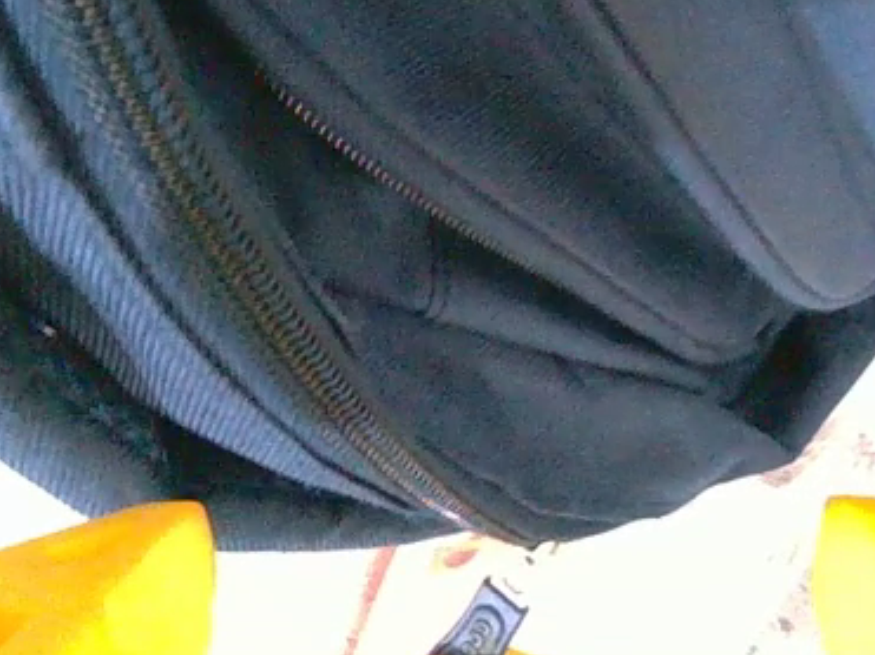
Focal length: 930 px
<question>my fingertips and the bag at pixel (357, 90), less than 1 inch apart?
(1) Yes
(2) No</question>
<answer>2</answer>
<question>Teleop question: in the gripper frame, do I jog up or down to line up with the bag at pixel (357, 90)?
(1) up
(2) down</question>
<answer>1</answer>
